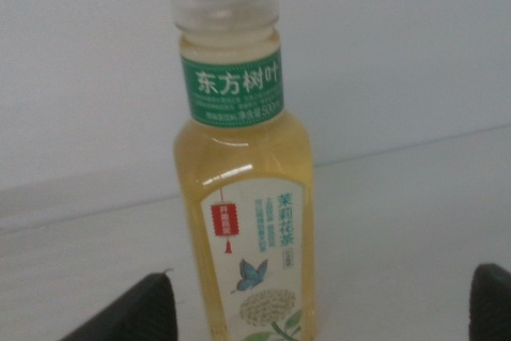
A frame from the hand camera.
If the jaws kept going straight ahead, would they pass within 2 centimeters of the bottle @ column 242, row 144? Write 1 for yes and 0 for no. 0
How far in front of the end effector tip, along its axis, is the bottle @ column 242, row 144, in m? 0.092 meters
